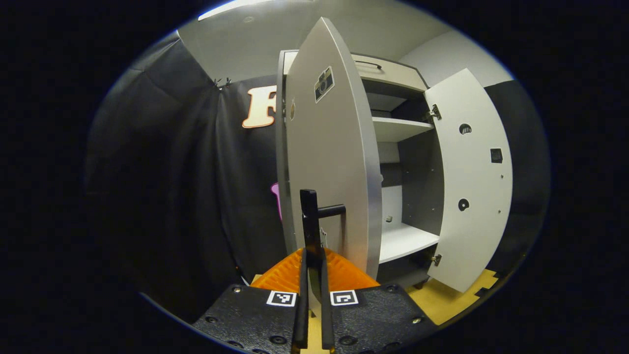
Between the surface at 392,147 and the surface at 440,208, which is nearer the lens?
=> The surface at 440,208
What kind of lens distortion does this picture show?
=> It has a strong fisheye look, with a curved view and dark corners.
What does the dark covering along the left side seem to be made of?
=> Black fabric or plastic sheeting
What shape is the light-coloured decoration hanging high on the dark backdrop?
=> Like a letter F
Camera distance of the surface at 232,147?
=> 48cm
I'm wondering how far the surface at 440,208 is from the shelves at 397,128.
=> 20cm
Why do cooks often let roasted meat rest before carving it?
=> Resting helps the meat hold on to its juices when it is cut.
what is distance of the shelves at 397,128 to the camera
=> 26cm
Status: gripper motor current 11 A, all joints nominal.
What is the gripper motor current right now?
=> The gripper motor current is 11 A.
